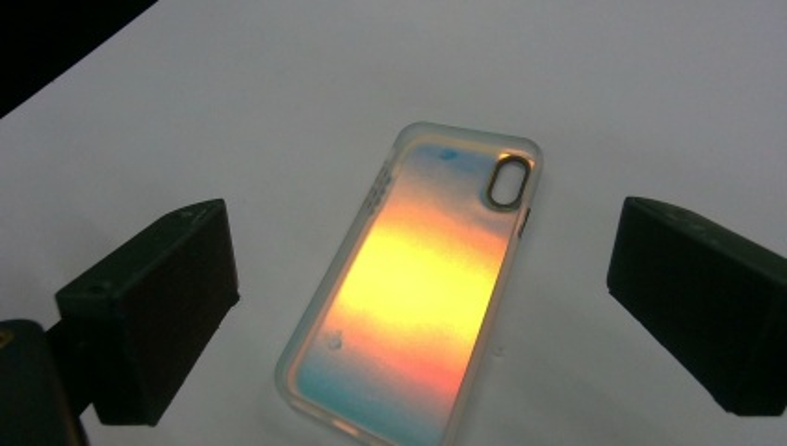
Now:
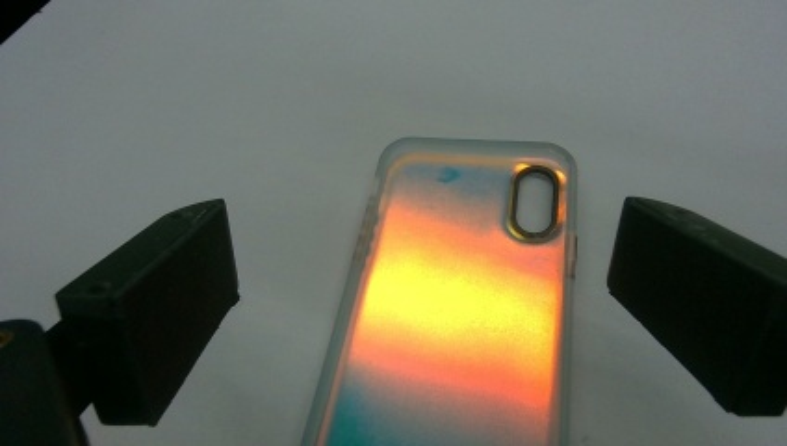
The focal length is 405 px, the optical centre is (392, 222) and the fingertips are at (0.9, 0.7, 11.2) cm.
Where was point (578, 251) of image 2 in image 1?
[528, 219]
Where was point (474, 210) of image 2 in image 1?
[462, 183]
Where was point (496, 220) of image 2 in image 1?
[476, 191]
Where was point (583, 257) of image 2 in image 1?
[533, 225]
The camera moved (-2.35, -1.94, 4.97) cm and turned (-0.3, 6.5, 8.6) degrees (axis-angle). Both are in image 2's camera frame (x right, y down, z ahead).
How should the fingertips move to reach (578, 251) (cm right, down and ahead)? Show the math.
Same point in image 1: (528, 219)
Lens distortion: small
With the camera's turn undone = (528, 219) rotated by (0.3, -6.5, -8.6) degrees = (477, 201)
Disparity in x = 477 - 578 = -101 px
Pixels from centre = 477 - 392 = 85 px
Depth = (focal length · move right - pixels from centre · move ahead) / disparity = (405 · (-2.35) - 85 · 4.97) / (-101) = (-951.75 - 422.45) / (-101) = -1374.2 / (-101) = 13.6 cm
Right of the camera = (x - centre x) · depth / focal length = (578 - 392) · 13.6 / 405 = 6.2 cm
Down from the camera = (y - centre y) · depth / focal length = (251 - 222) · 13.6 / 405 = 1.0 cm
From the fingertips = (right, down, depth) - fingertips = (6.2, 1.0, 13.6) - (0.9, 0.7, 11.2) = (5.3, 0.3, 2.4) cm
Is that point where the fingertips would close? no
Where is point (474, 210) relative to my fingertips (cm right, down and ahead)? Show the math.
Same point in image 1: (462, 183)
Lens distortion: small
With the camera's turn undone = (462, 183) rotated by (0.3, -6.5, -8.6) degrees = (409, 175)
Disparity in x = 409 - 474 = -65 px
Pixels from centre = 409 - 392 = 17 px
Depth = (focal length · move right - pixels from centre · move ahead) / disparity = (405 · (-2.35) - 17 · 4.97) / (-65) = (-951.75 - 84.49) / (-65) = -1036.24 / (-65) = 15.9 cm
Right of the camera = (x - centre x) · depth / focal length = (474 - 392) · 15.9 / 405 = 3.2 cm
Down from the camera = (y - centre y) · depth / focal length = (210 - 222) · 15.9 / 405 = -0.5 cm
From the fingertips = (right, down, depth) - fingertips = (3.2, -0.5, 15.9) - (0.9, 0.7, 11.2) = (2.3, -1.2, 4.7) cm
Is that point where the fingertips would close? no
